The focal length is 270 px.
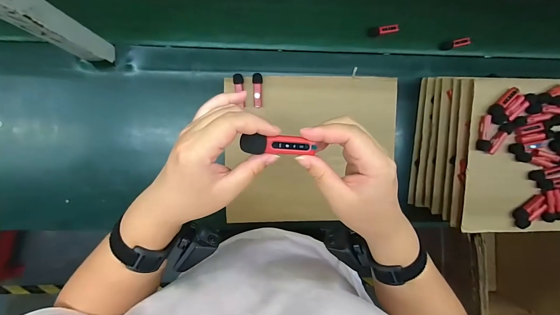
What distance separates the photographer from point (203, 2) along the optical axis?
2.056 ft

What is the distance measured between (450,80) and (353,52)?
8.35 inches

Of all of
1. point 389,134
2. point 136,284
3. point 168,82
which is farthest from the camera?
point 168,82

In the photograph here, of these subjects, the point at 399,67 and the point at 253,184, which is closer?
the point at 253,184

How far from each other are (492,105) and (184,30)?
64.6 cm

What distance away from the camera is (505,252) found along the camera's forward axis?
1.04 metres

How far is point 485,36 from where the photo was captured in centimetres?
63.1

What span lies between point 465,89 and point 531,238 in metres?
0.75

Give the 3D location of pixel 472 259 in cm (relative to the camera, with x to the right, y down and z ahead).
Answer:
(53.1, 28.2, 75.5)

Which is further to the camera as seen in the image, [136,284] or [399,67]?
[399,67]

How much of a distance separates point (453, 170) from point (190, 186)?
1.784ft

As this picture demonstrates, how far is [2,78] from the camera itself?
0.58 metres

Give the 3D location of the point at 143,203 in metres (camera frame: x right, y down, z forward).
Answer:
(-0.127, 0.043, 0.256)

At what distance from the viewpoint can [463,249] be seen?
0.79 meters

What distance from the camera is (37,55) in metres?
0.58

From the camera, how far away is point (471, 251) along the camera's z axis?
752 mm

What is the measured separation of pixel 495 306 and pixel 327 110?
1160 millimetres

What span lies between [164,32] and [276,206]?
455 mm

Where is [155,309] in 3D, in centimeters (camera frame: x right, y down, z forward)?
(-11.9, 14.6, 26.3)

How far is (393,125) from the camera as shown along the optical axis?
55.5cm

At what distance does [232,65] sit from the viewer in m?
0.59

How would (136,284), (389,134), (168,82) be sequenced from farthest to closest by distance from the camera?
(168,82), (389,134), (136,284)
